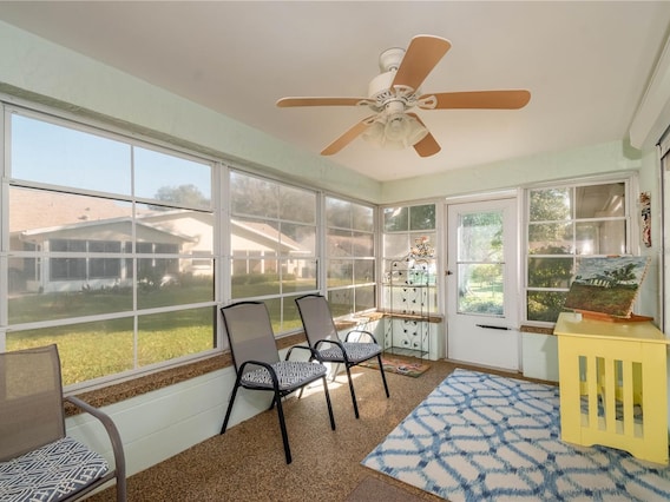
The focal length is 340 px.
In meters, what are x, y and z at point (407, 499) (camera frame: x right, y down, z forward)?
(0.38, 1.31, 1.80)

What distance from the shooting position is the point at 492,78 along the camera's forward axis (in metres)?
2.06

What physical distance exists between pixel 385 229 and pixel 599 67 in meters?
3.08

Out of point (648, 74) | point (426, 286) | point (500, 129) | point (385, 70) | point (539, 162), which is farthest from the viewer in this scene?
point (426, 286)

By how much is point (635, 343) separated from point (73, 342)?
3.37 metres

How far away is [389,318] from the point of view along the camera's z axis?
4548 millimetres

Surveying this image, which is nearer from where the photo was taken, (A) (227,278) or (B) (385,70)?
(B) (385,70)

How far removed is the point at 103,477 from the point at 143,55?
205 cm

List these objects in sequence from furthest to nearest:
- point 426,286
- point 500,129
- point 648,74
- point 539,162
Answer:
1. point 426,286
2. point 539,162
3. point 500,129
4. point 648,74

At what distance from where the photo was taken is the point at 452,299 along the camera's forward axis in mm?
4319

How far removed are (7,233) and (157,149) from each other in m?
0.99

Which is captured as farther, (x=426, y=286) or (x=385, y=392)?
(x=426, y=286)

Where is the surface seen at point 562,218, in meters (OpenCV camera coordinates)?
(2.36, -0.34, 3.63)

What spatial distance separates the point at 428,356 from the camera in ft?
14.1

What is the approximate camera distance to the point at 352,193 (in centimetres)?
413

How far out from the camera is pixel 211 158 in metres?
2.61

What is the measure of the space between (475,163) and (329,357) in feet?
8.81

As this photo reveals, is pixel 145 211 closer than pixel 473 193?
Yes

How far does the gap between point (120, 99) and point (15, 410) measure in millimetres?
1696

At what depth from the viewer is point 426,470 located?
2035mm

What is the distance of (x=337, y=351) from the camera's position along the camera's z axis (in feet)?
9.89

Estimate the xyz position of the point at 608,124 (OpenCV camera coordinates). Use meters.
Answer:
(2.18, -1.02, 2.81)

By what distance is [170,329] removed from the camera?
235 centimetres
